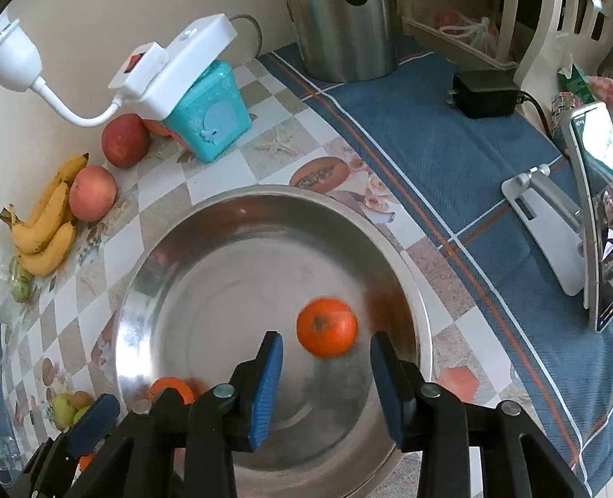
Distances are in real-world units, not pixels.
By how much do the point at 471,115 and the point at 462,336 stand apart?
0.218m

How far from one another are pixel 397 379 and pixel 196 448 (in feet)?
0.213

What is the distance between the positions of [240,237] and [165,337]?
0.106 meters

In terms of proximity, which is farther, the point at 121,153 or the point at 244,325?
the point at 121,153

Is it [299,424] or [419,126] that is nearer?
[299,424]

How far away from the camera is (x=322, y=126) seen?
0.252 metres

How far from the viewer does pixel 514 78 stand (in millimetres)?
204

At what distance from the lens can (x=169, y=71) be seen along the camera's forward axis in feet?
0.553

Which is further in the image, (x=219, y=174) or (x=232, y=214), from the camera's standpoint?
(x=219, y=174)

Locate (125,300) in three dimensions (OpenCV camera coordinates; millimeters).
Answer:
(-151, 40, 190)

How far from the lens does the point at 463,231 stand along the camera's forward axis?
7.17 inches

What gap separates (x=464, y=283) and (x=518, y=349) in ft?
0.209

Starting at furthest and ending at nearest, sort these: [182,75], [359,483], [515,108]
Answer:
[515,108] > [182,75] > [359,483]

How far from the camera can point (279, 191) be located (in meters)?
0.191

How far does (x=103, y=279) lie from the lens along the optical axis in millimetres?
247

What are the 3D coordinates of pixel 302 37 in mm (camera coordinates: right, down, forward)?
(-10, -252, 258)

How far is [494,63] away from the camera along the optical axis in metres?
0.252

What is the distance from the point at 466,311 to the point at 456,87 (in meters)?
0.225

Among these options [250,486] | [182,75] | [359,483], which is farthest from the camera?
[182,75]

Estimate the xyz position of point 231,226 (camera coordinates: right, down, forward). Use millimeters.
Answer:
(-59, -18, 212)

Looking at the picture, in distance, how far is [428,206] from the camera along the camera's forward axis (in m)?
0.197

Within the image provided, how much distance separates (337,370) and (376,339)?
73mm

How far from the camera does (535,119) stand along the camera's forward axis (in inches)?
8.39
